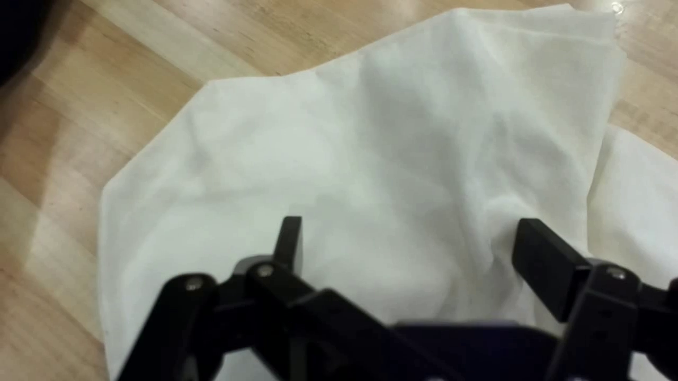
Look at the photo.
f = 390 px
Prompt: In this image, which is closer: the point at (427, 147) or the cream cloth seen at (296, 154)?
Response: point at (427, 147)

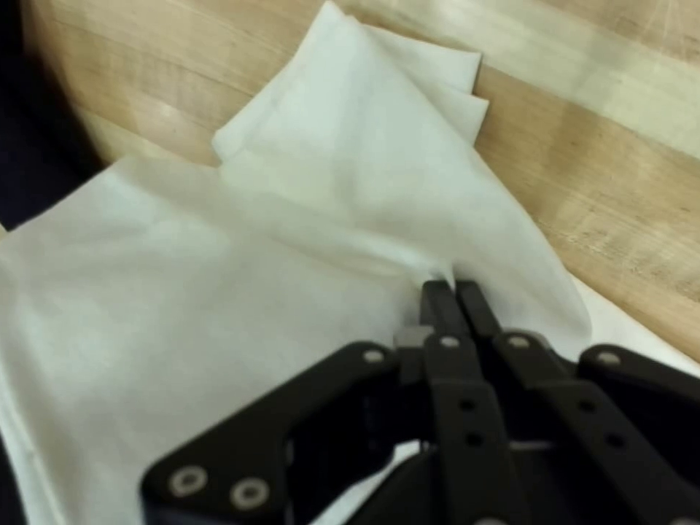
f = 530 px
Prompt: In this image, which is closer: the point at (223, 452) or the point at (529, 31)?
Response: point at (223, 452)

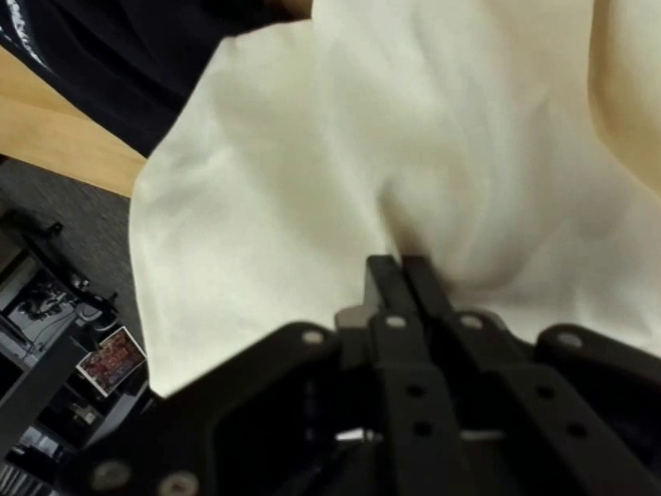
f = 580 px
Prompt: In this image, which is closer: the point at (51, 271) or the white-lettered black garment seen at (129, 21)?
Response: white-lettered black garment seen at (129, 21)

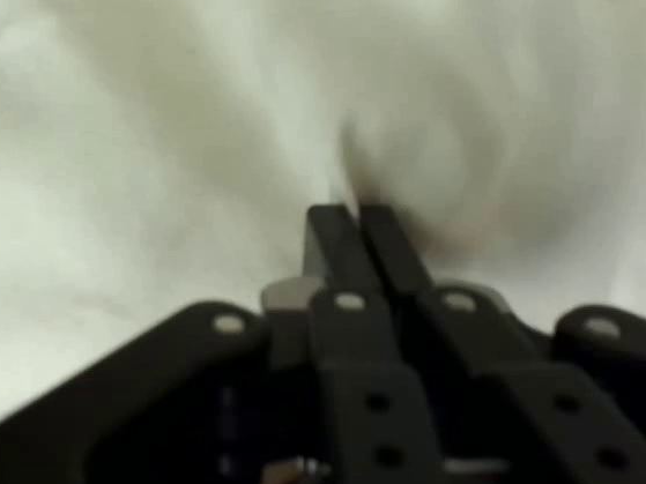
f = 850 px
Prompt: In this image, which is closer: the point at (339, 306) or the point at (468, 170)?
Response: point at (339, 306)

